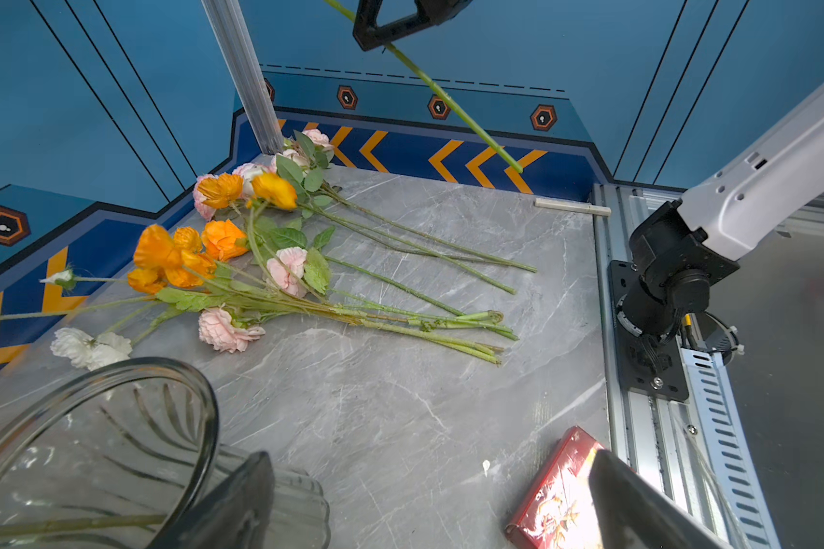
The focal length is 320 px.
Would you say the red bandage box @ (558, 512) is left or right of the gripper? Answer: Right
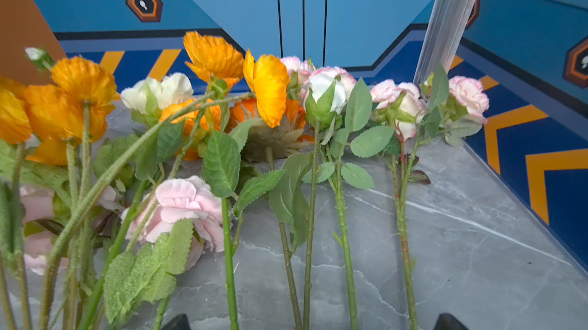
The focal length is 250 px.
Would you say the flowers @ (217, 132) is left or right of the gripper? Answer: Left
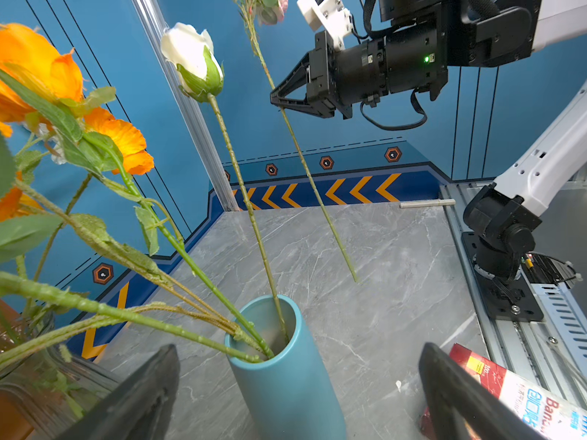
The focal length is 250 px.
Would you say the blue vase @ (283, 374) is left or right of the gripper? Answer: Left
